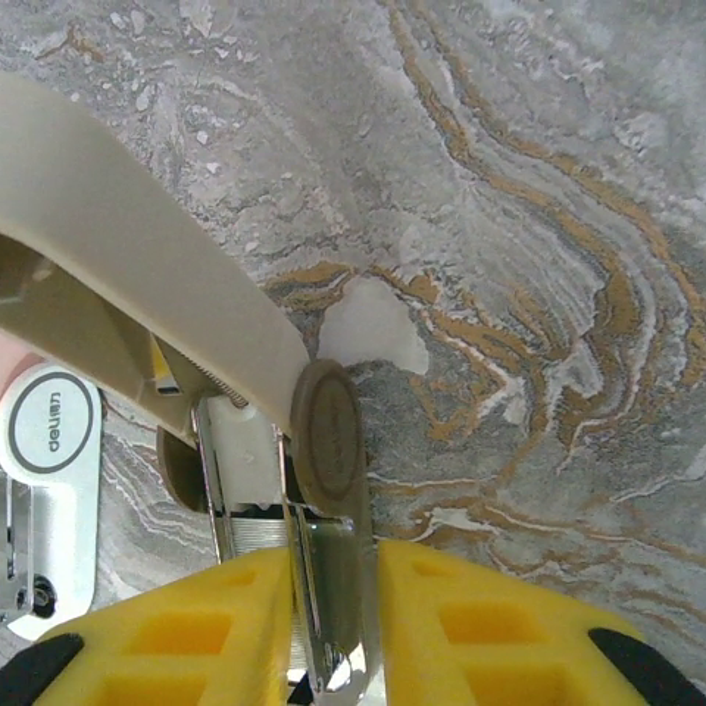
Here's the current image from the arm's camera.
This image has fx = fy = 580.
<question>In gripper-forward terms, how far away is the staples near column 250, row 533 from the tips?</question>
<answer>0.5 centimeters</answer>
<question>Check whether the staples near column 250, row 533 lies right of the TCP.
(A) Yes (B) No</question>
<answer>B</answer>
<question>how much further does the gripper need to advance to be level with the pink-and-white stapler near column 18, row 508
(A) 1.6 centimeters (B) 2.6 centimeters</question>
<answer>B</answer>
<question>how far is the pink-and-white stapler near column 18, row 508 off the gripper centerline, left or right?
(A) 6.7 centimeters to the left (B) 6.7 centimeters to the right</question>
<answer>A</answer>
